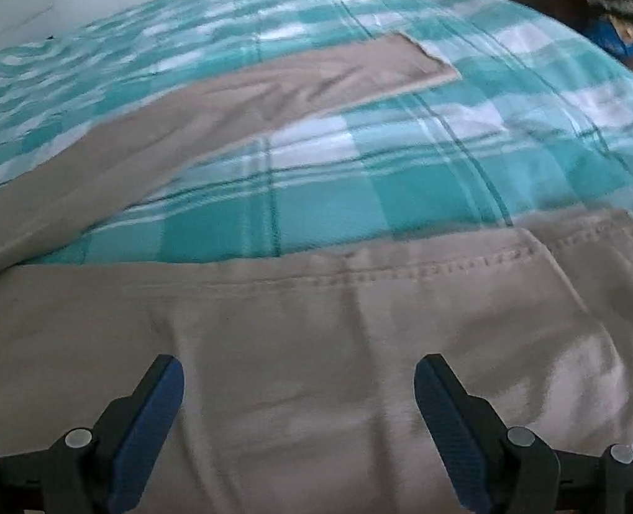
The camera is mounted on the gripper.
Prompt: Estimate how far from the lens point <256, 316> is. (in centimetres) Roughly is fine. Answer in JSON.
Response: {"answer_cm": 23}

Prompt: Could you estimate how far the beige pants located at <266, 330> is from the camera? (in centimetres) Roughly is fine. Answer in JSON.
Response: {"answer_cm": 22}

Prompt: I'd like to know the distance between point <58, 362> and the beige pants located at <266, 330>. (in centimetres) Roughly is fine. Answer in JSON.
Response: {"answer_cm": 16}

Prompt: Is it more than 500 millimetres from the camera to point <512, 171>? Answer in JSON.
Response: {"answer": false}

